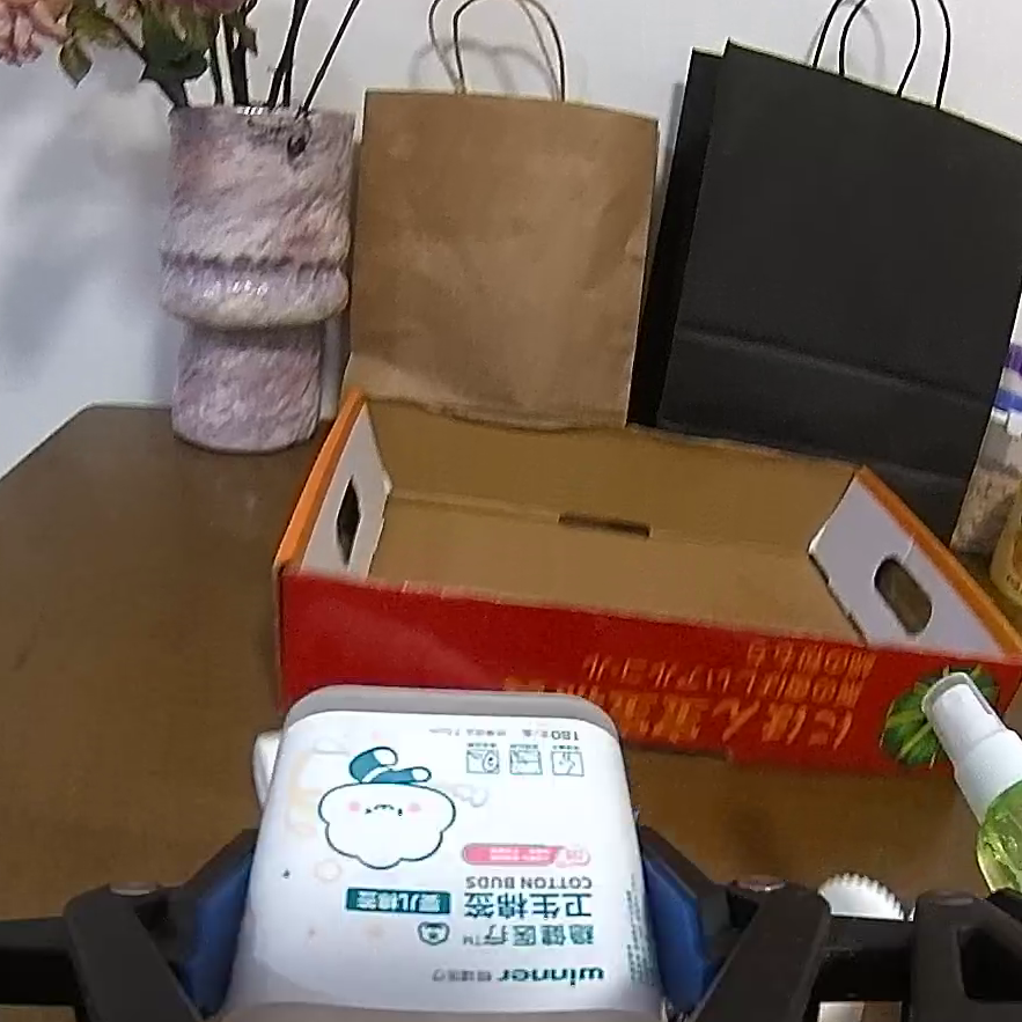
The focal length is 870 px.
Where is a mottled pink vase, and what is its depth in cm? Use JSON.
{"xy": [258, 229], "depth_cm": 49.3}
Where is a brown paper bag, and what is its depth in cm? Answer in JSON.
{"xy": [502, 213], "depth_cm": 54.2}
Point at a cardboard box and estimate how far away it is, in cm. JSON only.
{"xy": [741, 600], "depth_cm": 49.0}
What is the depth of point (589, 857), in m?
0.123
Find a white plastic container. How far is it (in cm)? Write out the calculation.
Position in the image: (445, 919)
Edges: (249, 894), (644, 899)
Size in the image = √((644 − 249)² + (899 − 894)²) = 395 px
Real size ≈ 5.7 cm
Distance = focal length × real size ÷ size in the image = 870 × 5.7 ÷ 395 = 12.6 cm
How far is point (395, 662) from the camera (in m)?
0.332
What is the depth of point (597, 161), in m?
0.521
